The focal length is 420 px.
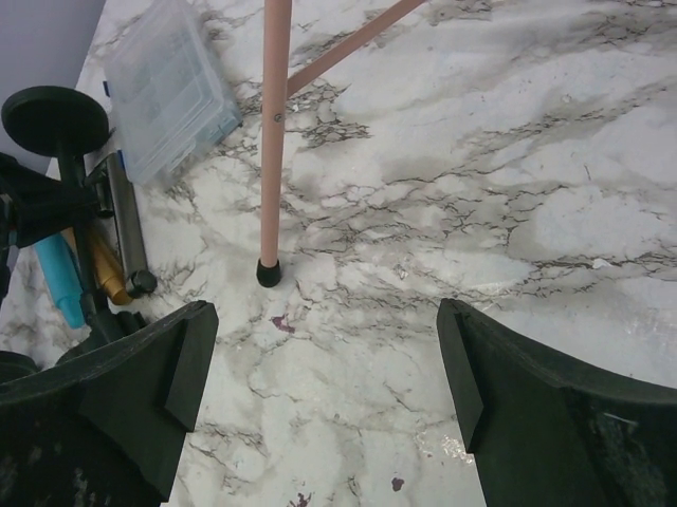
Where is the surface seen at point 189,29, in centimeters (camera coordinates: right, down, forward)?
(-15.9, -23.9, 43.1)

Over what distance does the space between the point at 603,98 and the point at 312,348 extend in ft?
0.86

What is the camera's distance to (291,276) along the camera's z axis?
34.9 cm

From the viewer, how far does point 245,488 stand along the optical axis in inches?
13.03

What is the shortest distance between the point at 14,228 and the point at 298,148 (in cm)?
29.9

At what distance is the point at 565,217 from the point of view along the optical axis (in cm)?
25.2

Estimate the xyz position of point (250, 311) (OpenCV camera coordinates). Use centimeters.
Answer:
(-8.1, 4.8, 36.5)

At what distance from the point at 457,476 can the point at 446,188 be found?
0.19 meters

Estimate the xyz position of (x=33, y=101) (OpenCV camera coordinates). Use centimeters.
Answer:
(-34.4, -17.3, 45.6)

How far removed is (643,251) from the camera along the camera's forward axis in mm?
228

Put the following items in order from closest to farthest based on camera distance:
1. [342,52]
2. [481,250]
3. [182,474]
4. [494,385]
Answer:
[494,385], [342,52], [481,250], [182,474]

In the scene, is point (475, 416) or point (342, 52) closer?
point (475, 416)

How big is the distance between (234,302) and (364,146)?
0.589 ft

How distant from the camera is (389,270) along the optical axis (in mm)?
305

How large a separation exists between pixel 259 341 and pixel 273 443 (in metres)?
0.08

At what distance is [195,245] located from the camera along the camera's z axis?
16.47 inches

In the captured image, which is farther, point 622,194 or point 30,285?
point 30,285

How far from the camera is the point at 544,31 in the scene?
0.923 feet

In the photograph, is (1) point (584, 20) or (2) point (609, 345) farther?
(1) point (584, 20)

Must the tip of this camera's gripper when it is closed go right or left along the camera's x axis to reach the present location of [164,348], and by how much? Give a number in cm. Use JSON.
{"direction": "left", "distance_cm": 4.0}

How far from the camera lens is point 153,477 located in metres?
0.10

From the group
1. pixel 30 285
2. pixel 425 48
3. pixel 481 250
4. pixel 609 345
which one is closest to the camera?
pixel 609 345

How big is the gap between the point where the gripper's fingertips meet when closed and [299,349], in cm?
19.2

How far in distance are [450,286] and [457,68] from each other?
0.542 feet

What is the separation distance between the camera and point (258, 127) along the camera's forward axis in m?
0.41

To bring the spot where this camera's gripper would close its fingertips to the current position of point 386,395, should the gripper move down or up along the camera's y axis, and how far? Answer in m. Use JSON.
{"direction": "down", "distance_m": 0.077}

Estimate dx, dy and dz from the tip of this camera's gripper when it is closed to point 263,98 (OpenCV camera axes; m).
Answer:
(-0.038, -0.108, 0.083)
